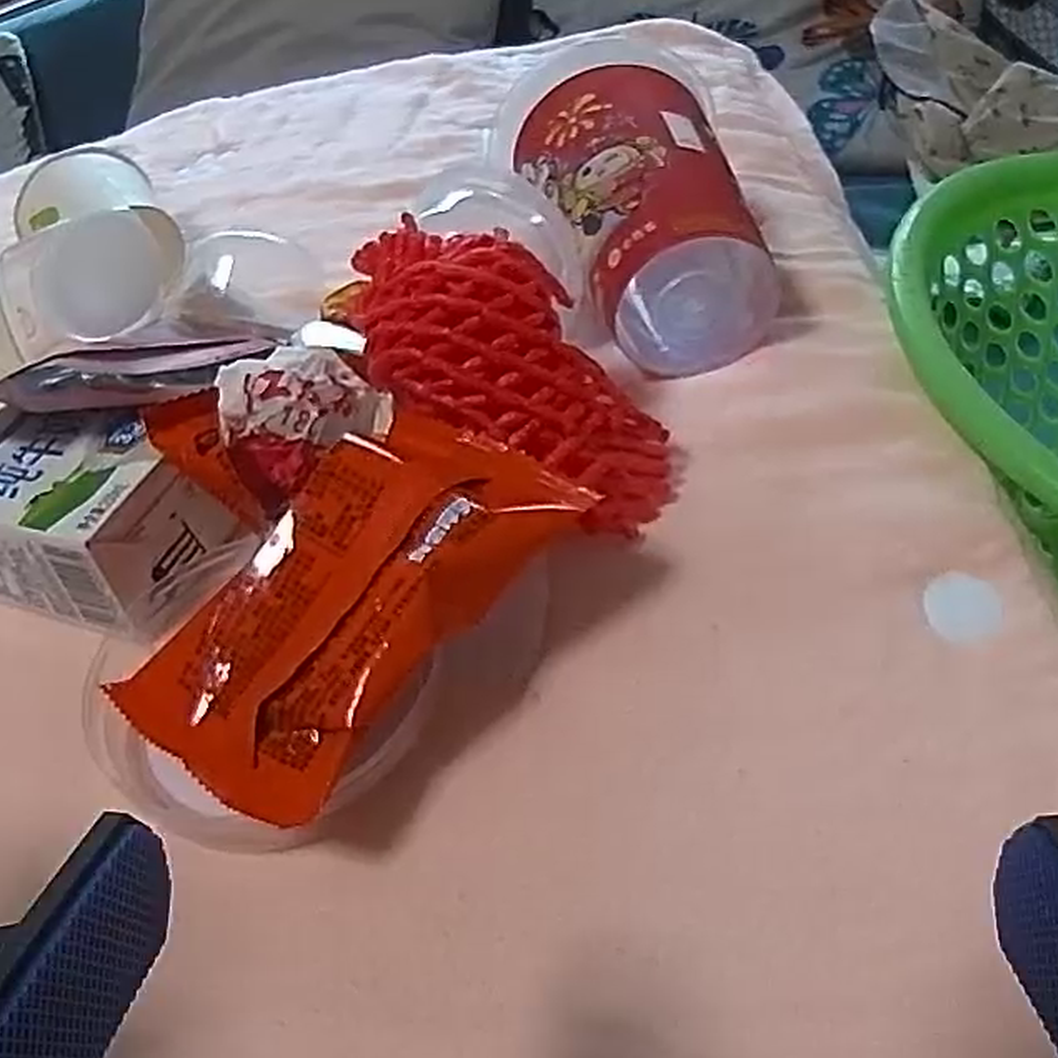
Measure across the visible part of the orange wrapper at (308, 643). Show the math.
Actual size ~ 10.4 cm
Endpoints: (193, 773), (487, 443)
Size in pixels = sqrt((487 - 193)**2 + (773 - 443)**2) = 442 px
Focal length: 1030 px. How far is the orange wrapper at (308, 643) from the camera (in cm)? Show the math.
Depth = focal length * actual size / size in pixels = 1030 * 10.4 / 442 = 24.2 cm
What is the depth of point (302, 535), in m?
0.245
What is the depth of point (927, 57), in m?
1.072
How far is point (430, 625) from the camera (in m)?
0.217
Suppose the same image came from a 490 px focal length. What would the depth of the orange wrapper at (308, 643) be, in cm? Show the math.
Depth = focal length * actual size / size in pixels = 490 * 10.4 / 442 = 11.5 cm
